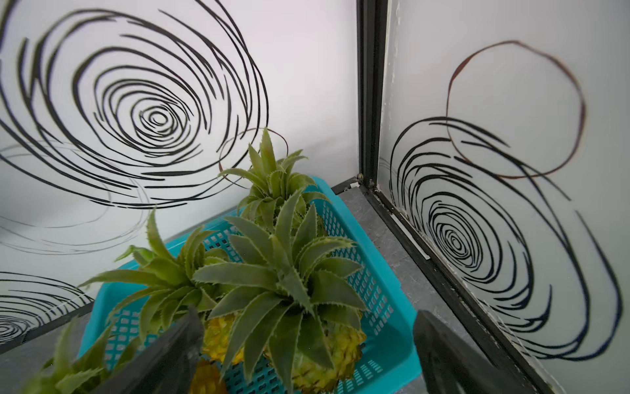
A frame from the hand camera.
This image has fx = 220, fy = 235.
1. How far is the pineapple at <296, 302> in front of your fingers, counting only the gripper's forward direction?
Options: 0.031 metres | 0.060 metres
0.031 metres
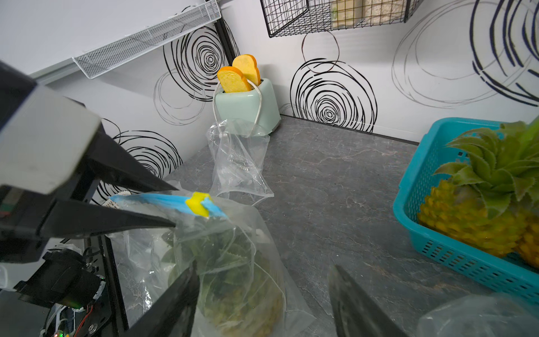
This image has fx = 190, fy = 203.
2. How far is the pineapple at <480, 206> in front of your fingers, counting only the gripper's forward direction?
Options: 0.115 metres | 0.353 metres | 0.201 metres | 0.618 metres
0.115 metres
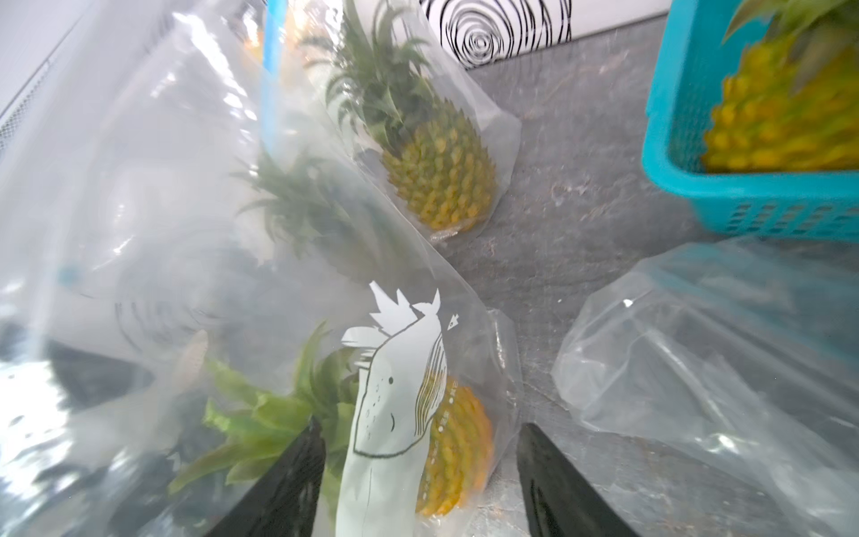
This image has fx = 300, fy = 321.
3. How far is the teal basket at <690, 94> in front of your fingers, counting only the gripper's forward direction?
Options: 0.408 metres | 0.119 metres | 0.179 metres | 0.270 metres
0.179 metres
